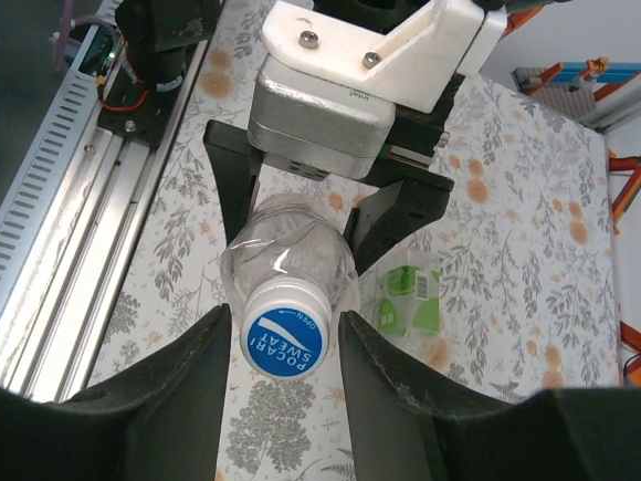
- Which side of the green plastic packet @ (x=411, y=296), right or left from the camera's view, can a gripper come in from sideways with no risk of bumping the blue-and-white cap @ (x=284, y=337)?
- right
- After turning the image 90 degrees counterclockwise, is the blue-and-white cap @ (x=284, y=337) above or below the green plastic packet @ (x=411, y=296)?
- below
